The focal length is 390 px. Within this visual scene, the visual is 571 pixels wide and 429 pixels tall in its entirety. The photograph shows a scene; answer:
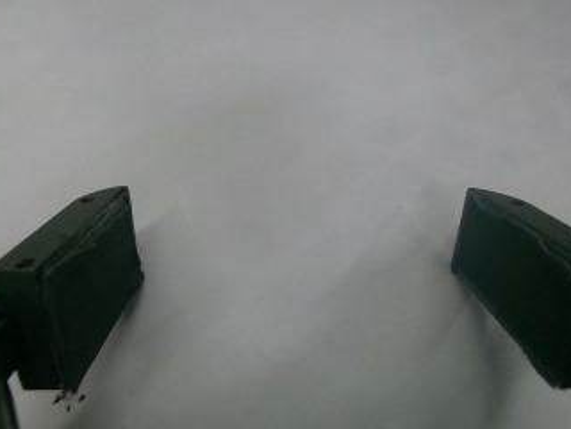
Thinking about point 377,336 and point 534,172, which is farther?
point 534,172

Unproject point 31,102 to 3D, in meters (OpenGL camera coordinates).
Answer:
(-0.081, 0.035, -0.119)

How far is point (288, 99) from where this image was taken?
126 mm

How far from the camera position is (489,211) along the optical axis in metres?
0.083

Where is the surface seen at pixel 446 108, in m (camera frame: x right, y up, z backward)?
(0.052, 0.035, -0.128)

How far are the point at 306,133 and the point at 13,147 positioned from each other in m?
0.088

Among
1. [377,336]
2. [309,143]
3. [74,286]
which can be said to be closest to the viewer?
[74,286]

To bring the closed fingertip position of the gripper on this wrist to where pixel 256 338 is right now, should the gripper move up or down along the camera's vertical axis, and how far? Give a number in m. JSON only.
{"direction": "down", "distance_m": 0.028}

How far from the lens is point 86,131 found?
116 millimetres

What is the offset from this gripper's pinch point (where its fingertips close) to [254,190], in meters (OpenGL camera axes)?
(-0.015, 0.009, 0.001)

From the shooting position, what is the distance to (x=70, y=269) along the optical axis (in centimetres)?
6.5

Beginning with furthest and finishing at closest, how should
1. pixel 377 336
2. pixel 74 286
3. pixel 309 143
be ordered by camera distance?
pixel 309 143 → pixel 377 336 → pixel 74 286

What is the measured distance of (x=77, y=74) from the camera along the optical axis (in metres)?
0.125

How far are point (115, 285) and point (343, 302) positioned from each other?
0.180 feet

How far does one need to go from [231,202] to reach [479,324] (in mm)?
72

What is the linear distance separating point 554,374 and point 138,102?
4.92 inches

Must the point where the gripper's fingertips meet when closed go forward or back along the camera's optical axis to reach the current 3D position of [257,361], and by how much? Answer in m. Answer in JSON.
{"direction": "back", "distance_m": 0.020}

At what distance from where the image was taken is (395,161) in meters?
0.118

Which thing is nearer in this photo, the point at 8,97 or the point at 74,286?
the point at 74,286

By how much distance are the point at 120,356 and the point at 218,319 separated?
2.5cm

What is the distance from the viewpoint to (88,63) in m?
0.127

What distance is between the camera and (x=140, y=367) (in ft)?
0.295

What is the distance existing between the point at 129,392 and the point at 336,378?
0.048 m

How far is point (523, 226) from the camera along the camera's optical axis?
2.94 inches

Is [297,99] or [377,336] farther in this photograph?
[297,99]

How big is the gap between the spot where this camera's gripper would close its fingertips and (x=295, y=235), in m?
0.007

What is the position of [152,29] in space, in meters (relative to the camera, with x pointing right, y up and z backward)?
(-0.047, 0.065, -0.135)
